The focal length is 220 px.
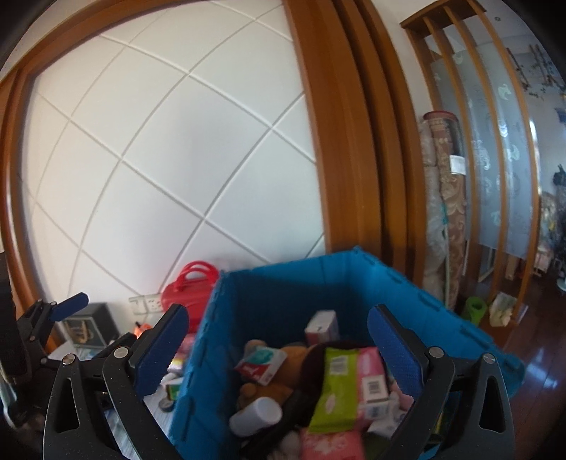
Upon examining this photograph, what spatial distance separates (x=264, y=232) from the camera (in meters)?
0.813

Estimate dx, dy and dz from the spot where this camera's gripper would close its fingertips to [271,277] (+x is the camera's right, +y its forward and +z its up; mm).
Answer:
(-22, 474, -62)

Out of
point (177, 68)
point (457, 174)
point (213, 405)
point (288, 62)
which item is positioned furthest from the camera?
point (457, 174)

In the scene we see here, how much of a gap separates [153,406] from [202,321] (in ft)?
1.300

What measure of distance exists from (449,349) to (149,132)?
3.326 feet

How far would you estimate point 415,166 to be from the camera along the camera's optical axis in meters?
0.728

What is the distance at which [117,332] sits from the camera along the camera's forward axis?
734mm

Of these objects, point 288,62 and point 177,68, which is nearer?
point 177,68

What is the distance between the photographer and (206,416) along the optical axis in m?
0.197

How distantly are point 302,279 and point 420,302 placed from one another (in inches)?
13.73

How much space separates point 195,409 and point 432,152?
119.4 cm

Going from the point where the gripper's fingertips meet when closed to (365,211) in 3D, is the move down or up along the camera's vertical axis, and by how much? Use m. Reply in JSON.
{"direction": "up", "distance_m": 0.144}

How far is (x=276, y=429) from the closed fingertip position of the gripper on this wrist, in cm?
23.8

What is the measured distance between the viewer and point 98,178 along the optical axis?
61.1 centimetres

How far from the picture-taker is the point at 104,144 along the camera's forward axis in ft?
1.922

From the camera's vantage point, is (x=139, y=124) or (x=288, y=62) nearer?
(x=139, y=124)

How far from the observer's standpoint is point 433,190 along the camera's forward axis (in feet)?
2.648

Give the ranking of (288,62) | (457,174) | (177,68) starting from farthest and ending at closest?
(457,174) → (288,62) → (177,68)

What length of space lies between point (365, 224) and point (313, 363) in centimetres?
55.8

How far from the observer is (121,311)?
738mm

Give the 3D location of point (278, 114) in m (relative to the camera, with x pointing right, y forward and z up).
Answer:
(-0.002, 0.725, 0.478)

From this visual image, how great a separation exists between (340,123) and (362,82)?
0.715ft

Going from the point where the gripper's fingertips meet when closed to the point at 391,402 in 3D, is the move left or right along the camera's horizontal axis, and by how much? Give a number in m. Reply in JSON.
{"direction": "right", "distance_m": 0.145}

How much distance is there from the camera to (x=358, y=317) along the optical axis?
1.872 ft

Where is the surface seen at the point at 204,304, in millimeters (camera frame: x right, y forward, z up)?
(-233, 641, -197)

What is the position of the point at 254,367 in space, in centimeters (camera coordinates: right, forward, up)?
(-4.3, 33.5, -22.0)
